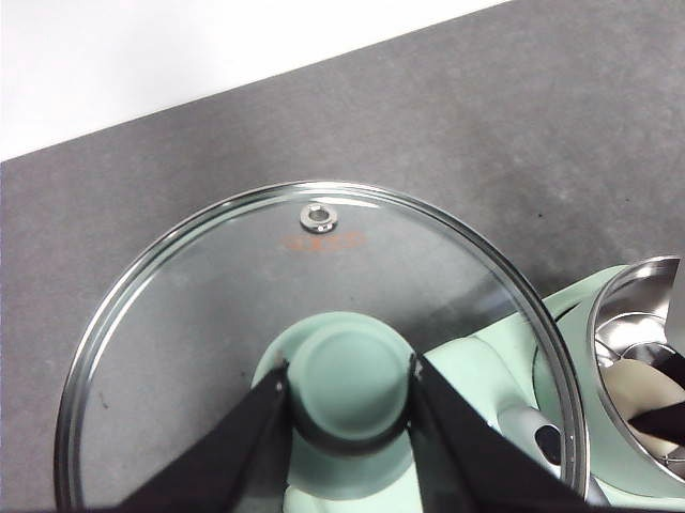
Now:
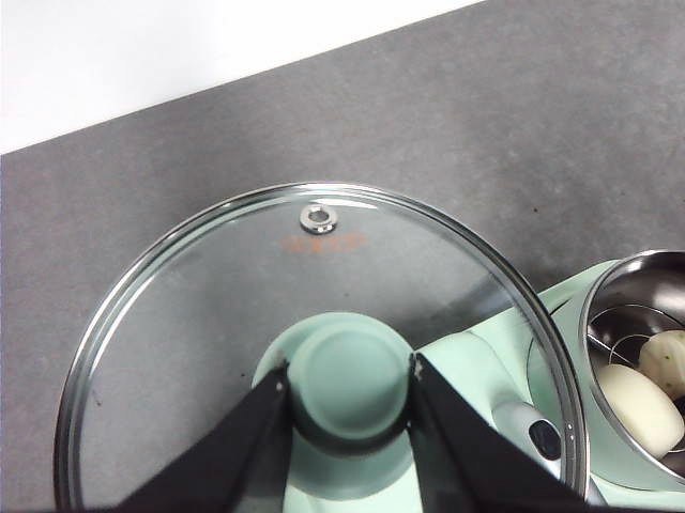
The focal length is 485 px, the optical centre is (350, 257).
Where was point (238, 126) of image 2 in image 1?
[244, 131]
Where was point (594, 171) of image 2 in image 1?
[599, 177]
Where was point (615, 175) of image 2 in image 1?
[620, 181]
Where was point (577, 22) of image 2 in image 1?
[581, 29]
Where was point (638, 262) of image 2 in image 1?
[647, 268]
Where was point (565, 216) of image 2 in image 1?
[570, 222]
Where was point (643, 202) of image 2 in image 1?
[648, 208]
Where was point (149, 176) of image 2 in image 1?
[156, 181]
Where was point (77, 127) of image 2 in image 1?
[86, 132]
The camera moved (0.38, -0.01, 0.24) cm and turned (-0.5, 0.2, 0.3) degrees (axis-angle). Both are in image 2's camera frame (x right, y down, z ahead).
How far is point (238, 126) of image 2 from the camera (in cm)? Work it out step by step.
Match in image 1: (244, 131)
Lens distortion: small
Without the rotation = (244, 131) rotated by (0.5, -0.2, -0.3) degrees = (241, 127)
Parallax in x = 241 − 238 = 3 px, too small to triangulate
Depth by eye ≈ 53.4 cm
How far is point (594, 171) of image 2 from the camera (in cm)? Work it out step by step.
Match in image 1: (599, 177)
Lens distortion: small
Without the rotation = (599, 177) rotated by (0.5, -0.2, -0.3) degrees = (597, 171)
Parallax in x = 597 − 594 = 3 px, too small to triangulate
Depth by eye ≈ 53.8 cm
